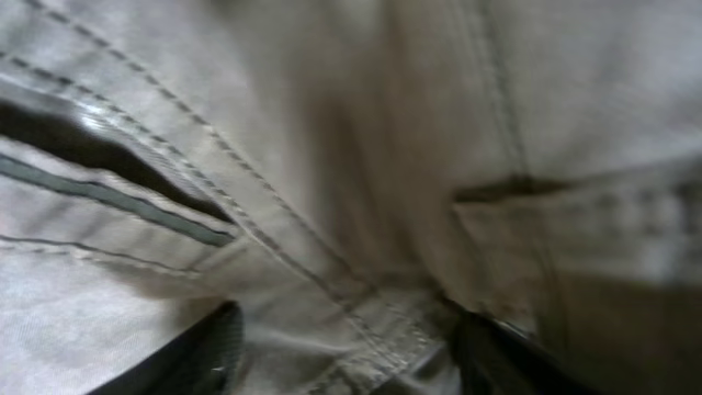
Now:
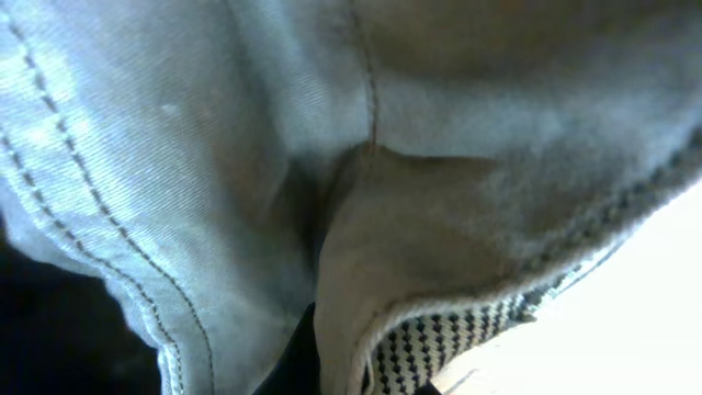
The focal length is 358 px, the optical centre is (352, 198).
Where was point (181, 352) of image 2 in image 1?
out of view
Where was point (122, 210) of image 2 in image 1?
out of view
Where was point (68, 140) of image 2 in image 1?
out of view
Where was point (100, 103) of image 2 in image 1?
out of view
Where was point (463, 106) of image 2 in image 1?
out of view
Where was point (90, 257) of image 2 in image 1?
out of view
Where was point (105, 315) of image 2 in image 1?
out of view
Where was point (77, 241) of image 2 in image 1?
out of view
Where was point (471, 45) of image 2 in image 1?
out of view
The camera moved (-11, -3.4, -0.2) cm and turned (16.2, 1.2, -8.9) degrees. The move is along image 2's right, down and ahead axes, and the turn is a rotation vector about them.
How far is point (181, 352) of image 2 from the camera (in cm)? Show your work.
In image 1: out of view, so can't triangulate
Depth ≈ 12.8 cm
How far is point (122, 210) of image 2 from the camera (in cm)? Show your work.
In image 1: out of view, so can't triangulate
Depth ≈ 10.3 cm
